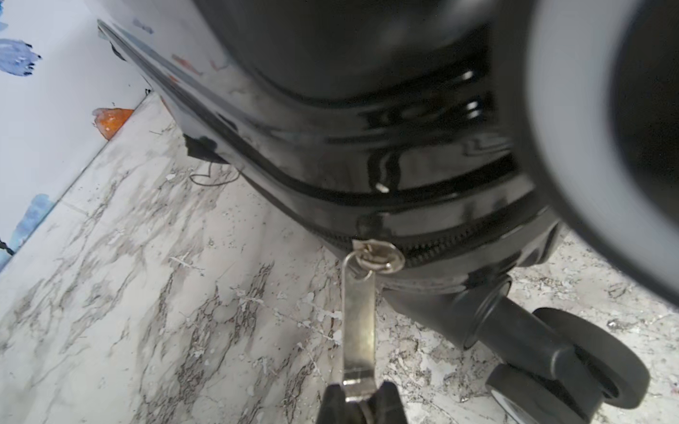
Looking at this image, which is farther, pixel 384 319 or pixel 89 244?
pixel 89 244

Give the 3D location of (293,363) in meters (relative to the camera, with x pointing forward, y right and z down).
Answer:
(0.243, -0.034, 0.107)

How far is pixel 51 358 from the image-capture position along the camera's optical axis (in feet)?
0.981

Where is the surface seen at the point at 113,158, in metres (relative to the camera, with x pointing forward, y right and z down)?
(0.414, -0.284, -0.063)

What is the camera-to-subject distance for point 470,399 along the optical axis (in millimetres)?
205

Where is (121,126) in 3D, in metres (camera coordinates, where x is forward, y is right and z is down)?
(0.442, -0.293, -0.108)

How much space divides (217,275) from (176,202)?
0.346 feet

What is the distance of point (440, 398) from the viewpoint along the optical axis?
209 mm

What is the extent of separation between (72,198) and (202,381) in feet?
0.966

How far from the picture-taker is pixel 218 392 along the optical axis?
24.8 centimetres

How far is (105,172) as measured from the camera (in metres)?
0.404

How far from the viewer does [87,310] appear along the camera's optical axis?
0.314 m

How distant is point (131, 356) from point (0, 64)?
356 mm

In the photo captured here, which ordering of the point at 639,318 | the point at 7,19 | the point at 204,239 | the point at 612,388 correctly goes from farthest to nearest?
the point at 7,19
the point at 204,239
the point at 639,318
the point at 612,388

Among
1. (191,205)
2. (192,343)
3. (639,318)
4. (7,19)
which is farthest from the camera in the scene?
(7,19)

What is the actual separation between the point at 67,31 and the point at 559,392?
23.55 inches

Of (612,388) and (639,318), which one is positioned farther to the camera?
(639,318)

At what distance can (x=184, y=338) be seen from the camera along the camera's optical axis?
27.5 cm

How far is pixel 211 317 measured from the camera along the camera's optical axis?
10.94 inches

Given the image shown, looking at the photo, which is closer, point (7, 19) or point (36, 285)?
point (36, 285)

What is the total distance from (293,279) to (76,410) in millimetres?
203

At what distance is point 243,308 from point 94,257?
0.621 feet

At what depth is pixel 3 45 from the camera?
1.230ft
